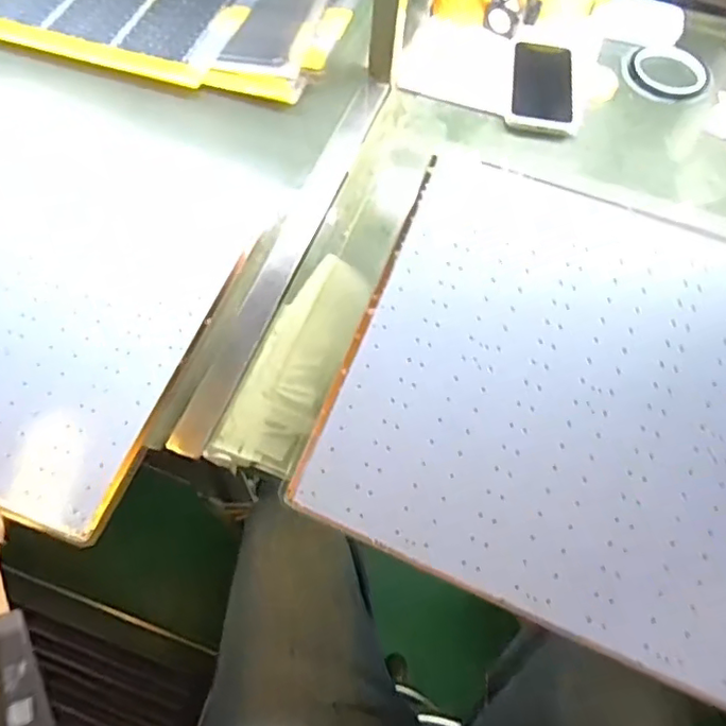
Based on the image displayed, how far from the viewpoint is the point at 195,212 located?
1.983 feet

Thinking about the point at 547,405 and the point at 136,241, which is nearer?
the point at 547,405

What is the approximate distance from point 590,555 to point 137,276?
17.57 inches

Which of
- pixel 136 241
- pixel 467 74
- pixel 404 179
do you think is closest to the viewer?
pixel 136 241

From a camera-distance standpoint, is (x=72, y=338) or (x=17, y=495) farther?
(x=72, y=338)

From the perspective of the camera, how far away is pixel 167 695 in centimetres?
76.7

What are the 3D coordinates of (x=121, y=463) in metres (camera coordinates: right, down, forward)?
(-0.189, 0.077, 0.485)

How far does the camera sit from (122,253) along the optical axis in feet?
1.883

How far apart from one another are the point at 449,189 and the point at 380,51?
0.744ft

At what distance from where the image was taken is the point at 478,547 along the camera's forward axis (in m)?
0.485

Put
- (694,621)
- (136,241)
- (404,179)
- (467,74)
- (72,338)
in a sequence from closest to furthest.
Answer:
(694,621) < (72,338) < (136,241) < (404,179) < (467,74)

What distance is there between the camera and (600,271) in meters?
0.528

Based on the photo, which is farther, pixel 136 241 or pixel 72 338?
pixel 136 241

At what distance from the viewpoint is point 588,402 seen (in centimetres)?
50.6

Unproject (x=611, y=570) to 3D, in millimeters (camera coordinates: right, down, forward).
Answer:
(183, 151, 478)

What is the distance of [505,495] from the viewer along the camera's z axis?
492 millimetres

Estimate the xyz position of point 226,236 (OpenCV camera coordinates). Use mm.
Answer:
(-134, -125, 592)

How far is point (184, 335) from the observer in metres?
0.537

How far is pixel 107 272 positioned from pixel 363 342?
0.251 m

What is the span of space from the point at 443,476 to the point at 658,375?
193mm

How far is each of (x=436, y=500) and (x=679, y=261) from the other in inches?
11.18

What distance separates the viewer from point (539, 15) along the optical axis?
29.61 inches

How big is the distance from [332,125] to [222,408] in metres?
0.352
